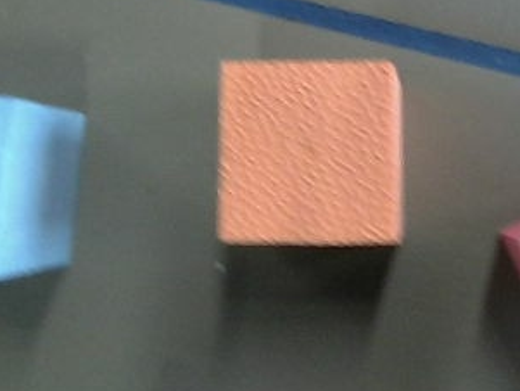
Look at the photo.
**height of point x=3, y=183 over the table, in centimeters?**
5.5 cm

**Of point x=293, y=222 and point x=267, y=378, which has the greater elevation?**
point x=293, y=222

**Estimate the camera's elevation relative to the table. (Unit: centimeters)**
32.5 cm

